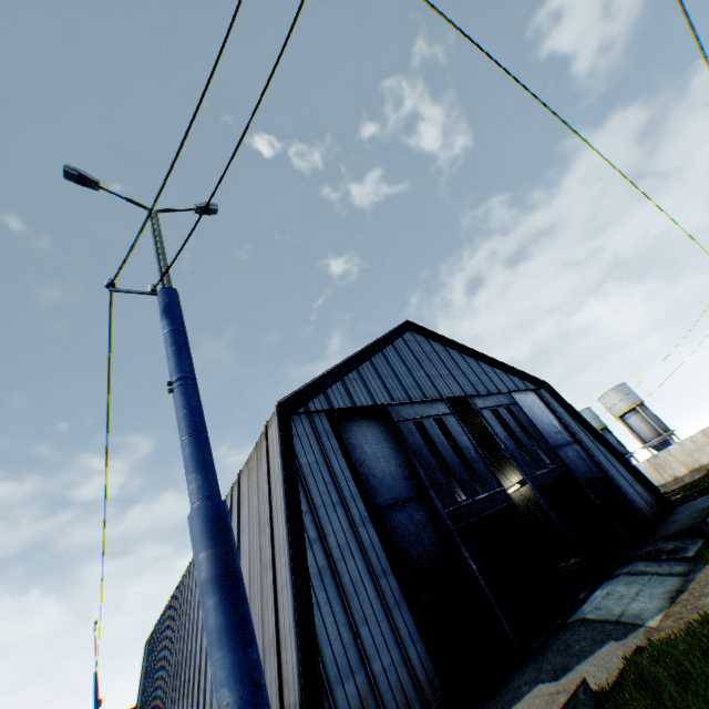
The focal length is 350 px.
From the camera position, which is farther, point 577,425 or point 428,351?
point 577,425

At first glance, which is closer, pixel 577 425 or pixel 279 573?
pixel 279 573

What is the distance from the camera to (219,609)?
2.38 meters

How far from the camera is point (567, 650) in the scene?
11141 millimetres

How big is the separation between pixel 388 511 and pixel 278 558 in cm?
475

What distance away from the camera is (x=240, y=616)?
7.86 ft

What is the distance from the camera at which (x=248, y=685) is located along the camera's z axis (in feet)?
7.13

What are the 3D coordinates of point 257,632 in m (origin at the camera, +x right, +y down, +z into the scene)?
(-3.23, 9.25, 11.81)

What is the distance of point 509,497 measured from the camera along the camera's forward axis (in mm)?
17094

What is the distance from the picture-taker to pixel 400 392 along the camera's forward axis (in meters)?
19.1

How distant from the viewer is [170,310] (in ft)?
13.2

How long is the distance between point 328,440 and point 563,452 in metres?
16.7

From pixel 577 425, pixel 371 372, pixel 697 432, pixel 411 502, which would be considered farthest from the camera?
pixel 697 432

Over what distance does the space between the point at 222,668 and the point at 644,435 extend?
5844cm

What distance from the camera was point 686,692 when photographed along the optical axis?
269 inches

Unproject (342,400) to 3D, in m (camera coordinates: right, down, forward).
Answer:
(-0.55, 2.16, 16.62)

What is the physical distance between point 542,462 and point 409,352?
32.5 feet

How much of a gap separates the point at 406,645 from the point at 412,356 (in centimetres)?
1458

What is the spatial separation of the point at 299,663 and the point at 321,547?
3004 mm

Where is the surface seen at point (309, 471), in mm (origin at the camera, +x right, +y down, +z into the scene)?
(-1674, 4361, 13227)

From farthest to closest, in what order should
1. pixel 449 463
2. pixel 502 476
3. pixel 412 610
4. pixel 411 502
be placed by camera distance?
1. pixel 502 476
2. pixel 449 463
3. pixel 411 502
4. pixel 412 610

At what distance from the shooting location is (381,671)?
391 inches

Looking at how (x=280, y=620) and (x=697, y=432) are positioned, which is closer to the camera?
(x=280, y=620)
